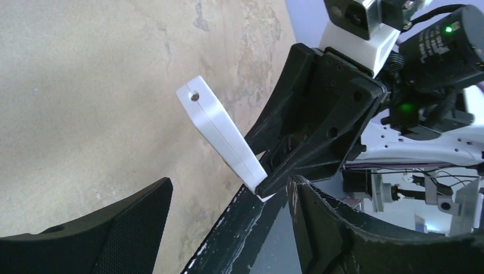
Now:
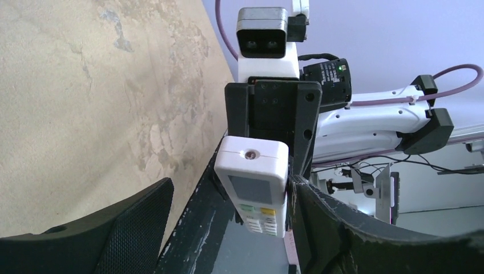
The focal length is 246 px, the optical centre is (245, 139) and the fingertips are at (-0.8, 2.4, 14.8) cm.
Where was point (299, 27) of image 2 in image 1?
[394, 8]
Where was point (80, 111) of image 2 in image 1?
[160, 84]
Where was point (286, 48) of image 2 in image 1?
[370, 31]
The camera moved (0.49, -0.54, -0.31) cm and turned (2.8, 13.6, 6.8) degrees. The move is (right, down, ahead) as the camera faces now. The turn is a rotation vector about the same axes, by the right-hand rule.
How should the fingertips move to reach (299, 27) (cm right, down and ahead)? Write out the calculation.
Same point in image 1: (394, 8)
Lens distortion: small
Without the rotation = (394, 8) rotated by (-2.8, -13.6, -6.8) degrees = (307, 23)
Shift in x = 307 - 299 = 8 px, too small to triangulate
Estimated depth ≈ 21.1 cm
Right of the camera = (x - centre x) × depth / focal length = (299 - 245) × 21.1 / 246 = 4.6 cm
Down from the camera = (y - centre y) × depth / focal length = (27 - 139) × 21.1 / 246 = -9.6 cm
Offset = (right, down, depth) - fingertips = (4.6, -9.6, 21.1) - (-0.8, 2.4, 14.8) = (5.4, -12.0, 6.3) cm
Between the fingers? no
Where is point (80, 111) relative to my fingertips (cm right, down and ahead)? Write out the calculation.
Same point in image 1: (160, 84)
Lens distortion: small
Without the rotation = (160, 84) rotated by (-2.8, -13.6, -6.8) degrees = (82, 106)
Shift in y = 106 - 111 = -5 px, too small to triangulate
Estimated depth ≈ 26.1 cm
Right of the camera ≈ -17.7 cm
Down from the camera ≈ -3.0 cm
Offset = (right, down, depth) - fingertips = (-17.7, -3.0, 26.1) - (-0.8, 2.4, 14.8) = (-16.9, -5.4, 11.3) cm
Between the fingers? no
